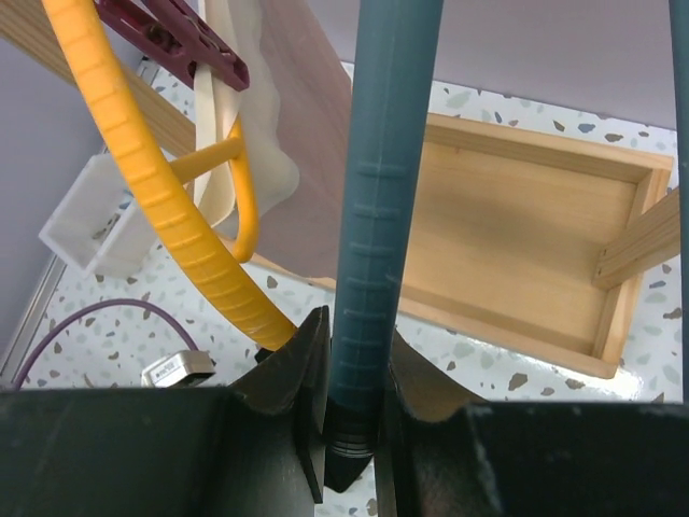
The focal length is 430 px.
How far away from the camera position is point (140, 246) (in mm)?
615

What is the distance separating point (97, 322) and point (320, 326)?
0.646 metres

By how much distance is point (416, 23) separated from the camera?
0.063 meters

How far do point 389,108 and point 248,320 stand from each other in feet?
0.235

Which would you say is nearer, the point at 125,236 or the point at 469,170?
the point at 469,170

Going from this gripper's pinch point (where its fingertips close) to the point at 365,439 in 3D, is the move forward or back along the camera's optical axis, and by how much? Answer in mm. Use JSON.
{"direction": "back", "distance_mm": 49}

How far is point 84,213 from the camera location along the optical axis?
0.628 meters

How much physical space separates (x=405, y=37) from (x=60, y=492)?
68 mm

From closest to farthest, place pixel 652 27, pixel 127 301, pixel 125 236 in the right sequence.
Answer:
pixel 652 27 → pixel 125 236 → pixel 127 301

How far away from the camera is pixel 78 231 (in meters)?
0.635

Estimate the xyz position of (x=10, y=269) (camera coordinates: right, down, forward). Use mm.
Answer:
(-560, 8, 684)

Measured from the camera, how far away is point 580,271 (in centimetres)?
47.4

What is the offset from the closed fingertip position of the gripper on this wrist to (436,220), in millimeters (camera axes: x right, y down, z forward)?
(105, -74, 379)

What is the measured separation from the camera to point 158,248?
635mm

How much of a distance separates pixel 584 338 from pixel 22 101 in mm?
825

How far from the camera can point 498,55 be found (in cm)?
48.4

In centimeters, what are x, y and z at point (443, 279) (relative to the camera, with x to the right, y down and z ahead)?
(10.8, 1.7, 51.1)

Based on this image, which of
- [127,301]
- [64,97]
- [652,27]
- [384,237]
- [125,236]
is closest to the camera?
[384,237]

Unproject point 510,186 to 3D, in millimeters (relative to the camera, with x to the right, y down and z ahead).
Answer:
(191, -95, 512)

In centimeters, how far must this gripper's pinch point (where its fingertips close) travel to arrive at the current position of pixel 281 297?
43.0

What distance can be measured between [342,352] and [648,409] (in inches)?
2.51

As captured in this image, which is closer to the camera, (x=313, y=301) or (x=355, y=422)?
(x=355, y=422)

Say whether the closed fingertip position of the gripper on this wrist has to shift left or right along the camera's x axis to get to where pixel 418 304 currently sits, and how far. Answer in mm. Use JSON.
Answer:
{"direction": "right", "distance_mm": 73}

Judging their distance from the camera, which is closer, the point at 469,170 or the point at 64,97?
the point at 469,170

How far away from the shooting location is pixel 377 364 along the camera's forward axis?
0.090 meters

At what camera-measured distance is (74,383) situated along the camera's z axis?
0.627 m

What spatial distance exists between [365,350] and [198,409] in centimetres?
5.8
